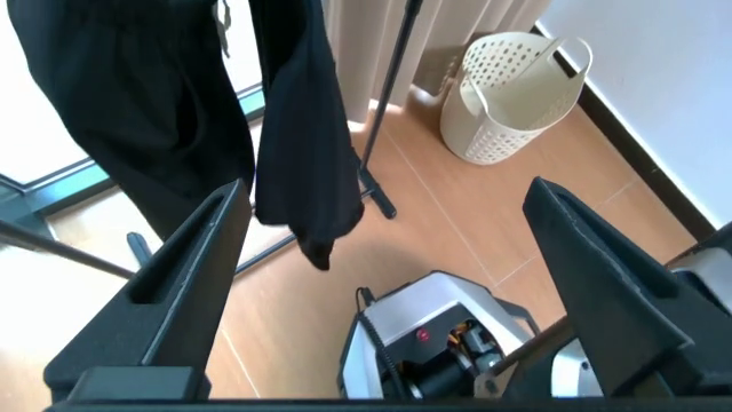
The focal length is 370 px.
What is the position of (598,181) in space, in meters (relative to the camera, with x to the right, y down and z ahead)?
(0.968, -0.105, 1.518)

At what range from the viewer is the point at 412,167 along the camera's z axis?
1.459 meters

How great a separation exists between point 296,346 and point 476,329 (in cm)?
54.9

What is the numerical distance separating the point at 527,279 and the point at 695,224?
719mm

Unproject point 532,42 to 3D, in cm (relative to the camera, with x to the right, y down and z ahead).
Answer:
(58.9, -56.9, 128.5)

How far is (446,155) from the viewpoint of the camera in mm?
1494

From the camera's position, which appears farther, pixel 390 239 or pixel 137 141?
pixel 390 239

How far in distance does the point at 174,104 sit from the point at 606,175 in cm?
168.4

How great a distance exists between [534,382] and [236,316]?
3.332 ft

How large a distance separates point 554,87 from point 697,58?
1.430 ft

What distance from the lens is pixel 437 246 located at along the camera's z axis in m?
1.354

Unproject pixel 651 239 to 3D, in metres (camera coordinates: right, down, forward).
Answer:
(1.128, 0.128, 1.443)

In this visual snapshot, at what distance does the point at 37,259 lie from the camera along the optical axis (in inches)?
46.98

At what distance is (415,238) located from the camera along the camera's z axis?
1.357 metres

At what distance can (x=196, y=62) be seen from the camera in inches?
13.16

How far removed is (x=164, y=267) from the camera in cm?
11.2

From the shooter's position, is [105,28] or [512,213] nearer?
[105,28]

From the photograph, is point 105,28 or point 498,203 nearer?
point 105,28

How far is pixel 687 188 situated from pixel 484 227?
0.788 meters

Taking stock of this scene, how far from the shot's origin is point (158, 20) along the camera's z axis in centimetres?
27.6

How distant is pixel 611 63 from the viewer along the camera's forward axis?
1.466 metres
